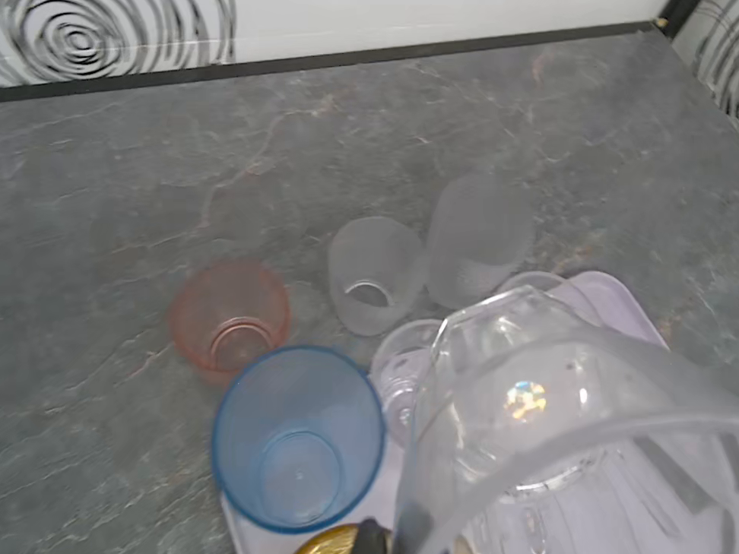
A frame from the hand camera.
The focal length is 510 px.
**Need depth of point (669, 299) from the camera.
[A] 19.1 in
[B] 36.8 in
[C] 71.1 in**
[A]

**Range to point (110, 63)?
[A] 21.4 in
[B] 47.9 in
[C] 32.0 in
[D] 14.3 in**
[A]

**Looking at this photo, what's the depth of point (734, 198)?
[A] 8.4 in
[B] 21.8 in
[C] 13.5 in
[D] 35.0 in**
[B]

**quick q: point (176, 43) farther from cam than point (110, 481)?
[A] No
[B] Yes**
[B]

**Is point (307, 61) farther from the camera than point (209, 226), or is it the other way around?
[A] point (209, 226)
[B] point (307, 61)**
[B]

